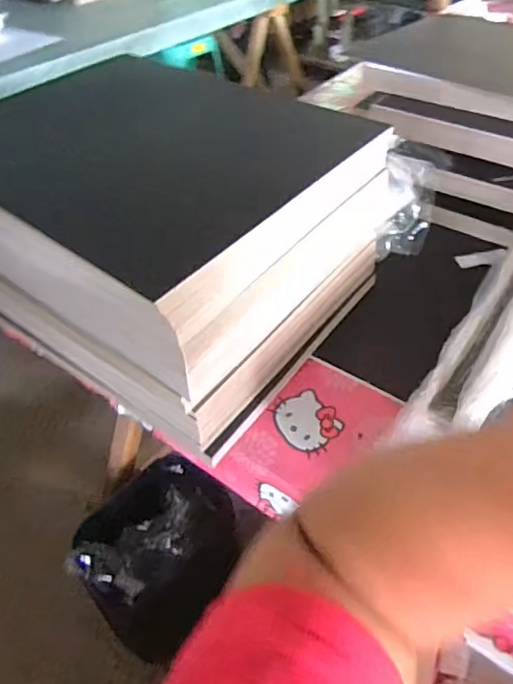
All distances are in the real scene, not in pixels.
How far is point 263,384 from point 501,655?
0.365 meters

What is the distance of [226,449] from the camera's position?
2.172ft

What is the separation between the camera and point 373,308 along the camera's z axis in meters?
0.860

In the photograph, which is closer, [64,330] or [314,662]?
[314,662]

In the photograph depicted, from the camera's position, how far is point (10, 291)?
71.5 cm

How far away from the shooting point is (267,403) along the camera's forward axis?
69.2 centimetres

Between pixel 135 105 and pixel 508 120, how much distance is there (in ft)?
1.939

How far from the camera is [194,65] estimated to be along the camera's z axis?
7.906 feet

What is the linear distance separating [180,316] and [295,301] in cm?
21.2

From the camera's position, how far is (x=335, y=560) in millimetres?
229

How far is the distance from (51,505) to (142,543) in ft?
2.245

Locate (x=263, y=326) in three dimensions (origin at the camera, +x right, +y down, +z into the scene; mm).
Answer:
(10, -22, 629)

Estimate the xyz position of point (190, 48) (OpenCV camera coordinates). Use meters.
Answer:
(-0.292, -1.312, 2.331)

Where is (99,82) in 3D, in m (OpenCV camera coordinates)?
(-0.228, -0.383, 0.780)

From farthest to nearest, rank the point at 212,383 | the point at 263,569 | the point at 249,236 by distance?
the point at 212,383 → the point at 249,236 → the point at 263,569

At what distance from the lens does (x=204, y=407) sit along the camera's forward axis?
23.62 inches

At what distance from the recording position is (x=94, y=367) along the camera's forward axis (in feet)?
2.534

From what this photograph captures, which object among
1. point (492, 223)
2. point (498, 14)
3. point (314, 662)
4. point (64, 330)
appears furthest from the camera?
point (498, 14)

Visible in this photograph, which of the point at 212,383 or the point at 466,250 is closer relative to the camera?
the point at 212,383

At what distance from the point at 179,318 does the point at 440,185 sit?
0.536m

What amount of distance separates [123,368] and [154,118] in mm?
386

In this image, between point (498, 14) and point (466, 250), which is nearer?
point (466, 250)

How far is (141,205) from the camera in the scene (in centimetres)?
87.4
